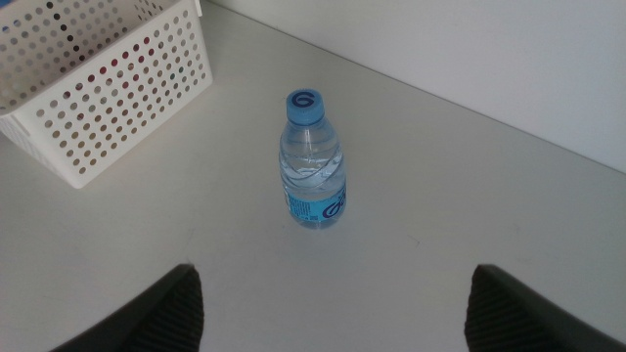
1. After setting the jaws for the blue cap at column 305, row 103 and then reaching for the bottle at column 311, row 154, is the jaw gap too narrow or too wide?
too narrow
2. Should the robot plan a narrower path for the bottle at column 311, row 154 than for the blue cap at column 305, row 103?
no
